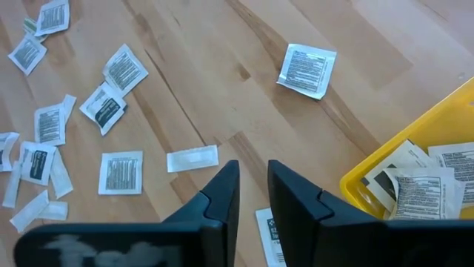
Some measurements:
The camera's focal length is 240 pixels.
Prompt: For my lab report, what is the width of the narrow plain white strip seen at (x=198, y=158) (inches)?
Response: The narrow plain white strip seen at (x=198, y=158): about 0.8 in.

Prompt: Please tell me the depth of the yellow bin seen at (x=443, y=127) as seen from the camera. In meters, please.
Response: 0.214 m from the camera.

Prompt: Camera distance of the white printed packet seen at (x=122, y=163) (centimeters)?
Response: 28.9 cm.

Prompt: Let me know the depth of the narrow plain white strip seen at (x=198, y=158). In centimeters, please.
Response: Estimated at 26.8 cm.

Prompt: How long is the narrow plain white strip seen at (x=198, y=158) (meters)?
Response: About 0.061 m.

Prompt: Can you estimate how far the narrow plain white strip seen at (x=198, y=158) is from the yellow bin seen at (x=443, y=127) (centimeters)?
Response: Looks like 23.7 cm.

